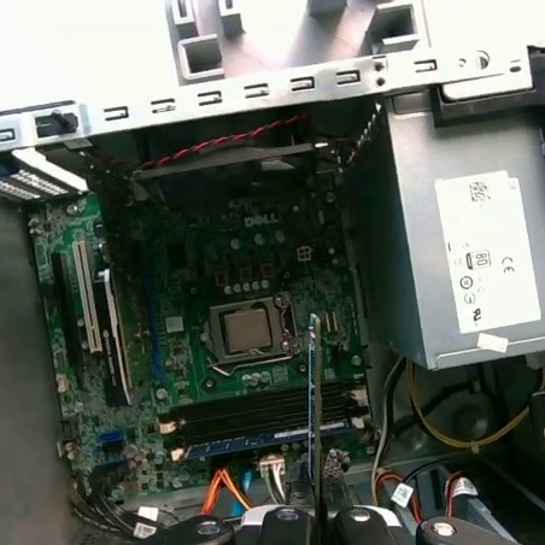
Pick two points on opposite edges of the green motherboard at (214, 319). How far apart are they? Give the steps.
Real size ≈ 24.3 cm
Edges: (51, 344), (355, 299)
Apparent size = √((355 − 51)² + (344 − 299)²) = 307 px
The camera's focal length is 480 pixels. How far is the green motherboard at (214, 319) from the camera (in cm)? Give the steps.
Depth = focal length × real size / apparent size = 480 × 24.3 / 307 = 38.0 cm
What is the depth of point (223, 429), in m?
0.373
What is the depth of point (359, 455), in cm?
38.5
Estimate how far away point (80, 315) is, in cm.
37.0
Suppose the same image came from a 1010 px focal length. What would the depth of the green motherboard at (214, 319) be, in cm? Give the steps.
Depth = focal length × real size / apparent size = 1010 × 24.3 / 307 = 79.9 cm
